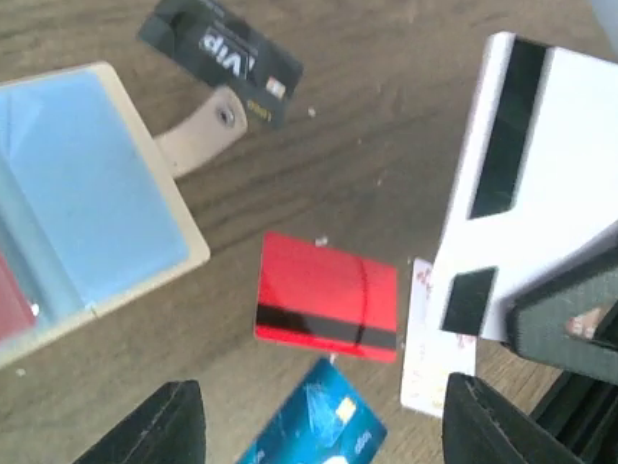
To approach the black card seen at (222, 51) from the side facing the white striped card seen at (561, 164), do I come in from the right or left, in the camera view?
right
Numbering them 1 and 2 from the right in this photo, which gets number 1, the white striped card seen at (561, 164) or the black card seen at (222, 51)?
the white striped card
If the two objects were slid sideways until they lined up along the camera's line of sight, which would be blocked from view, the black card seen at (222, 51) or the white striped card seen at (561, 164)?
the black card
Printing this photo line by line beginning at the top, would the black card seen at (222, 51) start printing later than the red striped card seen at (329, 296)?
no
